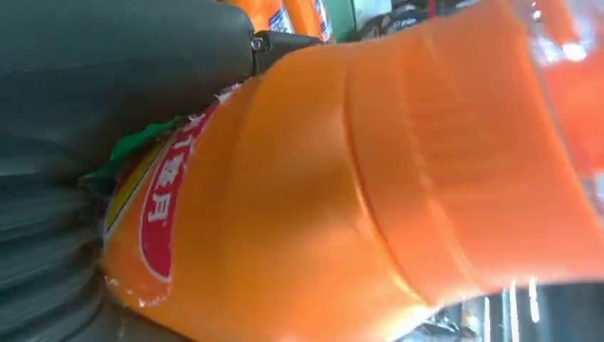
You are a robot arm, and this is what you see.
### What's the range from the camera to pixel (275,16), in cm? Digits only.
40.7

